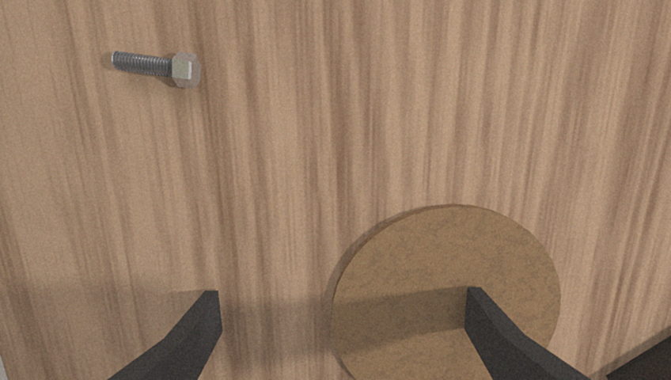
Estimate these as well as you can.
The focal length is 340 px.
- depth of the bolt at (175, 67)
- About 10.3cm.
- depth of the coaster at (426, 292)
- Roughly 13.2cm.
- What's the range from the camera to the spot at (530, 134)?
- I'd say 12.2cm.
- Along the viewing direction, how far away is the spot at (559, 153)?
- Maybe 12.4cm.
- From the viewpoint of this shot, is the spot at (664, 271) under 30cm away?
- yes
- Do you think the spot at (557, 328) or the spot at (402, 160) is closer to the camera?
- The spot at (402, 160), by the look of it.
